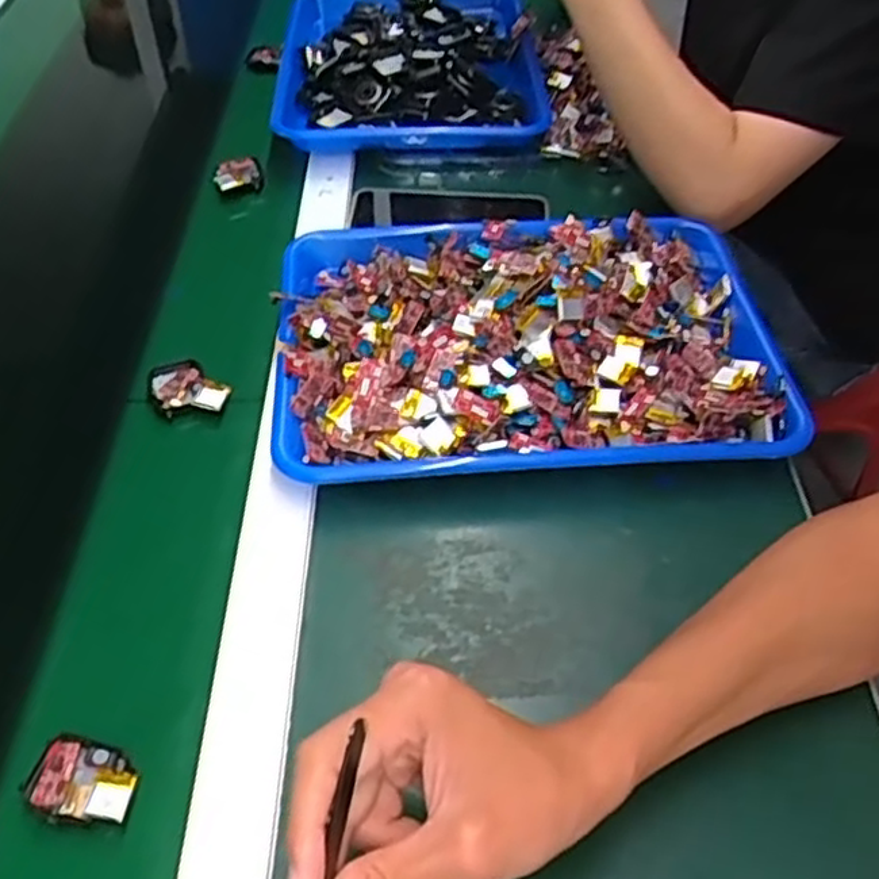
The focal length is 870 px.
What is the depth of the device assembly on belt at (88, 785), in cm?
41.2
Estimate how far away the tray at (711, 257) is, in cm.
59.7
